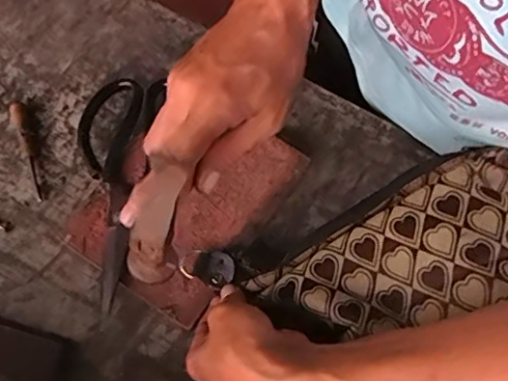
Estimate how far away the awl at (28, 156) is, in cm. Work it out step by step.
Endpoints: (14, 101), (39, 201)
Real size ~ 9.2 cm
Apparent size = sqrt((39 - 14)**2 + (201 - 101)**2) = 103 px
Focal length ~ 550 px
Distance = focal length * real size / apparent size = 550 * 9.2 / 103 = 49.1 cm
